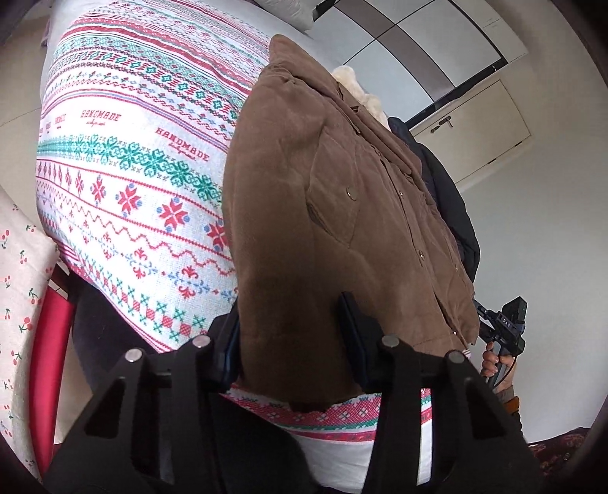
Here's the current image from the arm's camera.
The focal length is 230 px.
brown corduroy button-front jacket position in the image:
(334, 213)
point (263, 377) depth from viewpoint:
8.4 cm
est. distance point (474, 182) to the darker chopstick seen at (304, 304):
No darker chopstick in this image
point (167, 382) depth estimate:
6.2 cm
